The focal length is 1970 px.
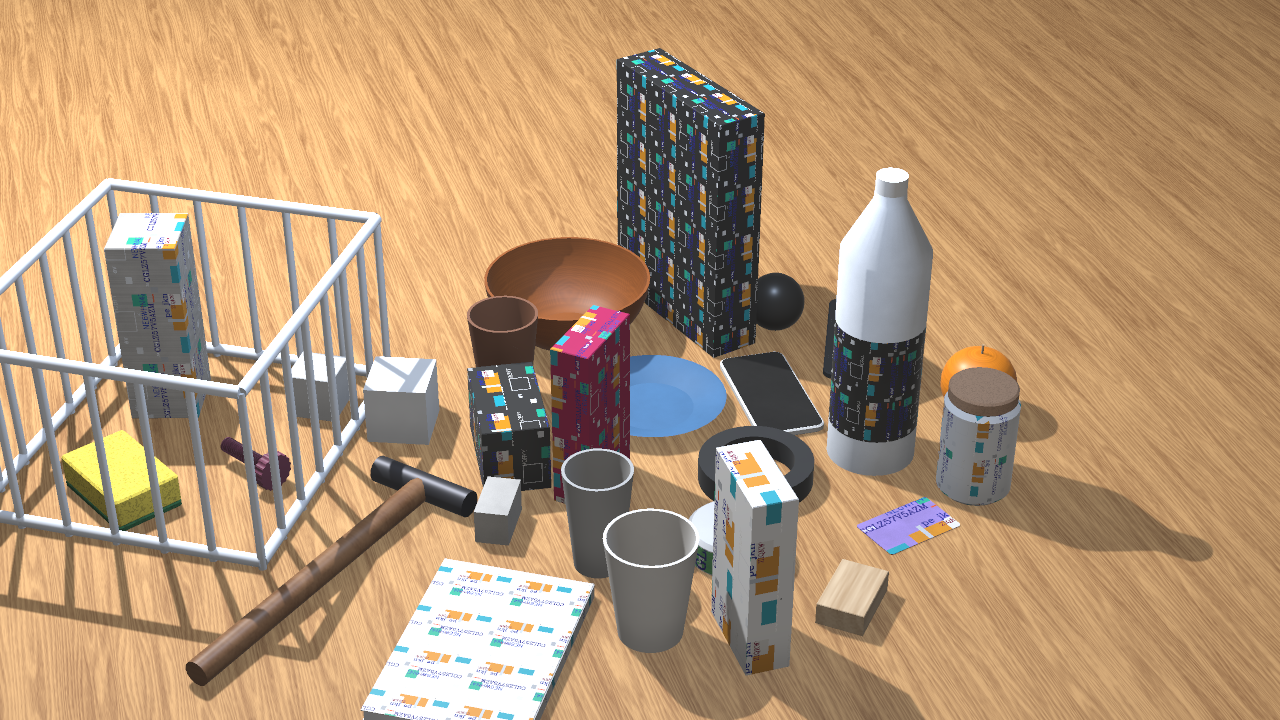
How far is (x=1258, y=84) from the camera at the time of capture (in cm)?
272.8

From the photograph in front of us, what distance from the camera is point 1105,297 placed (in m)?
2.241

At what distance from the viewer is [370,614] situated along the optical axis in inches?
69.59

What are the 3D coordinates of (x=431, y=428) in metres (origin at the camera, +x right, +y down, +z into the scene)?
(-0.212, 0.070, 2.002)

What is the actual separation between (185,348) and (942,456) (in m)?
0.762

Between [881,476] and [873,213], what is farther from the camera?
[881,476]

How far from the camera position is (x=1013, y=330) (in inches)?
85.82

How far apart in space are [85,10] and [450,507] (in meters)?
1.405

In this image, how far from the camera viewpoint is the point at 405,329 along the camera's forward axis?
2.178m

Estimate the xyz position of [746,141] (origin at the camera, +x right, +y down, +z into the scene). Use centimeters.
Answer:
(10.9, -22.3, 200.9)

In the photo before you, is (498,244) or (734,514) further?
(498,244)

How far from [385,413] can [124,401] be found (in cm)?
29.5

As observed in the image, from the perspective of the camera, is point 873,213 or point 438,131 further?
point 438,131

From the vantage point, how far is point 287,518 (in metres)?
1.864

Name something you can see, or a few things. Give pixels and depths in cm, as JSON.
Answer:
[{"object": "phone", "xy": [771, 393], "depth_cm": 205.7}, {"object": "block", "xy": [401, 400], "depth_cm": 196.4}]

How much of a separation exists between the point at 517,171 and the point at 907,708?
106.2cm

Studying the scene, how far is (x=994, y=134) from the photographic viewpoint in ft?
8.509

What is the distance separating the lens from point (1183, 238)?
235.8 cm
